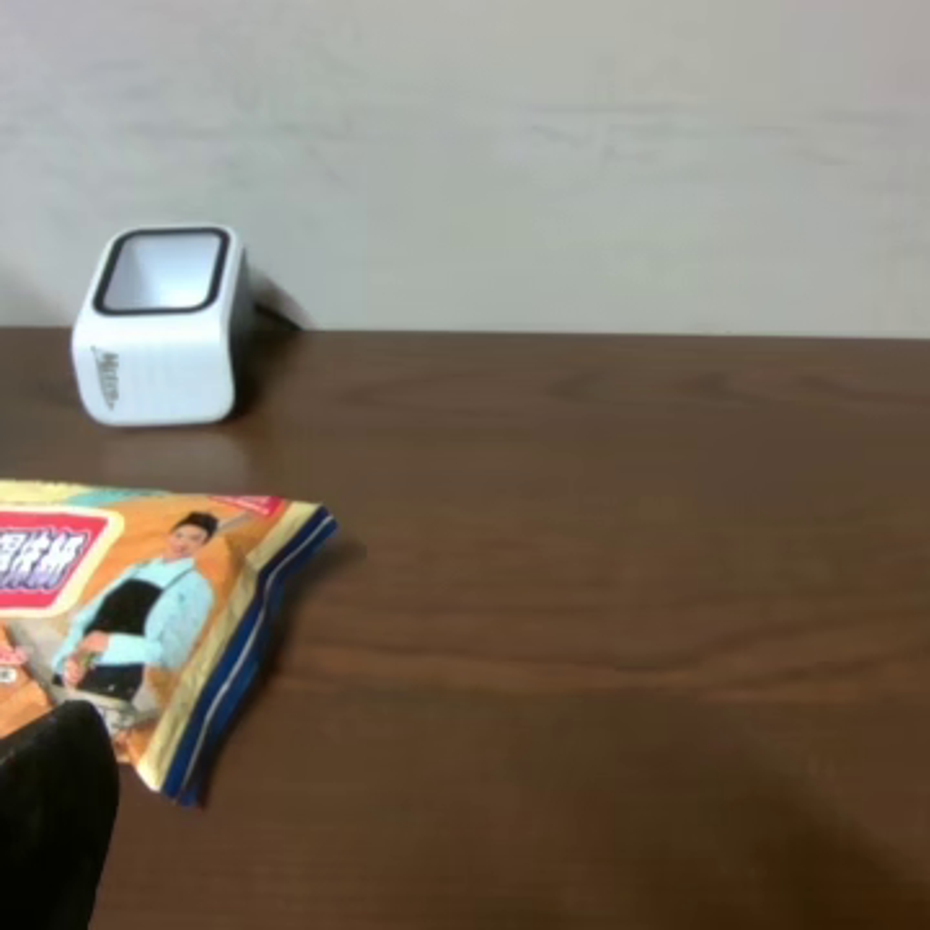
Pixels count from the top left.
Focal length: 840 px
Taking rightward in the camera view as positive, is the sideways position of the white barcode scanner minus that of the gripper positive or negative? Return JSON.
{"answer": "negative"}
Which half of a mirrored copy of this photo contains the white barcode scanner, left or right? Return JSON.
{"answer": "right"}
